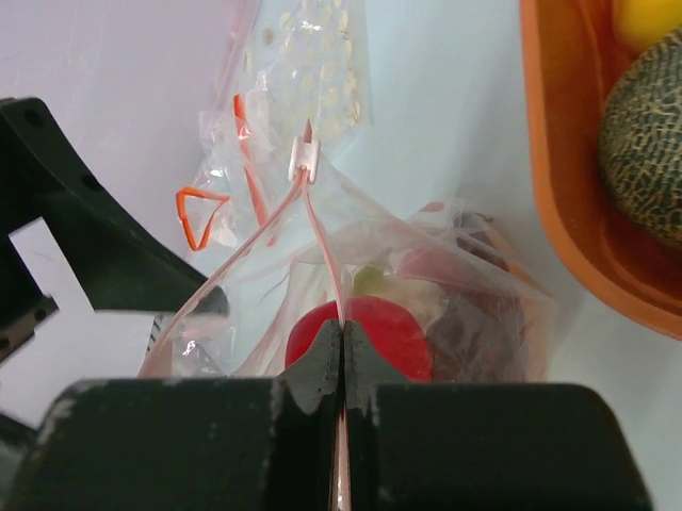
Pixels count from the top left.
Compute the depth of pixel x=262, y=117 in camera coordinates. Use cm.
Answer: 60.6 cm
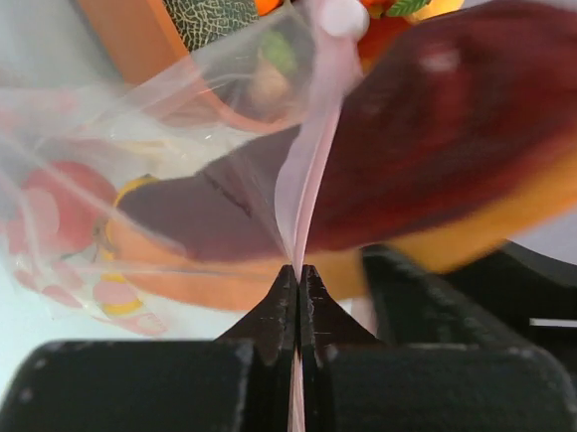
Compute the depth of pixel x=70, y=316 in camera coordinates. Use cm.
Answer: 36.1 cm
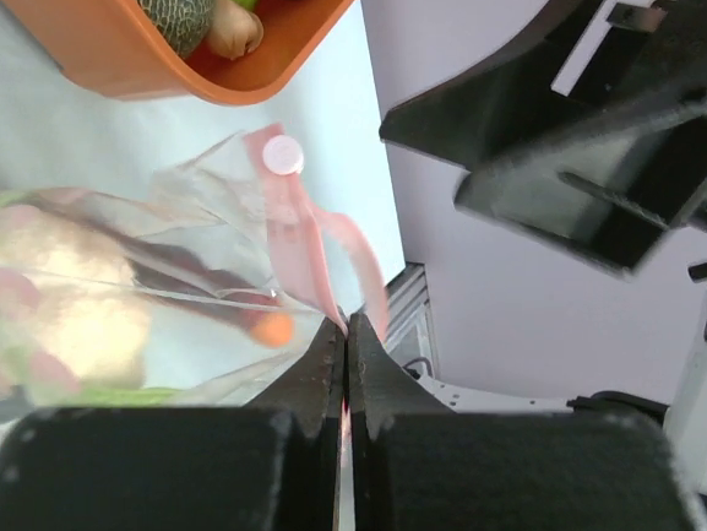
Compute the depth of pixel x=496, y=312 in camera coordinates. Use cm.
Answer: 85.3 cm
